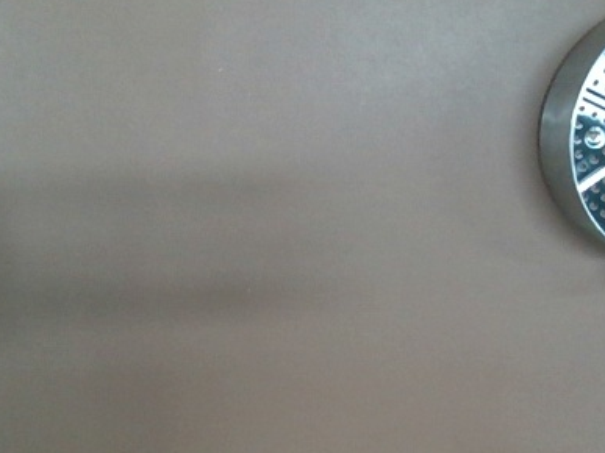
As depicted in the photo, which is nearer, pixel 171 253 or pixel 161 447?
pixel 171 253

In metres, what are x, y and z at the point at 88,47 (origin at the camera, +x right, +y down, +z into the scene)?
(-0.194, -0.162, 0.577)

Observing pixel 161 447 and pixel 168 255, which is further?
pixel 161 447

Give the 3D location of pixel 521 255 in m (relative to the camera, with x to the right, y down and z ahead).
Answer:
(0.221, 0.029, 0.599)

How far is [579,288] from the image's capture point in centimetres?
60.3

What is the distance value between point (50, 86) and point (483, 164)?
1.358 ft

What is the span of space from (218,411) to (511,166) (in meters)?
0.399

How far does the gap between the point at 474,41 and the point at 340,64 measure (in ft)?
0.407

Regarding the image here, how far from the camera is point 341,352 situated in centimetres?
62.9

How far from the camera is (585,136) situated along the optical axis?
0.571m

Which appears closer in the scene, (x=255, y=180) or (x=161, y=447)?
(x=255, y=180)

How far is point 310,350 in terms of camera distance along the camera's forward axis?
2.068ft

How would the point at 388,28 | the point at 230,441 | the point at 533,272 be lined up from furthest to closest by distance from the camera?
the point at 230,441
the point at 533,272
the point at 388,28

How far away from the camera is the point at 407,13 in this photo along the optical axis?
1.826ft

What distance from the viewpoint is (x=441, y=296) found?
61.1 centimetres

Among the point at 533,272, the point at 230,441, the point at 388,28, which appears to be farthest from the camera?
the point at 230,441

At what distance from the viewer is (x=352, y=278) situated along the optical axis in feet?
2.007

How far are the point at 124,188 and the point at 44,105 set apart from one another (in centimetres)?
10.3

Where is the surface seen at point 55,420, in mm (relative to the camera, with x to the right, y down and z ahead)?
(-271, 215, 661)

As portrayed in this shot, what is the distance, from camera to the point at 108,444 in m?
0.664

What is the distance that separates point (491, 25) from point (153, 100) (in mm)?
317

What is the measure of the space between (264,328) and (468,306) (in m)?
0.212

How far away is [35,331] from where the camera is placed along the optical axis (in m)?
0.640
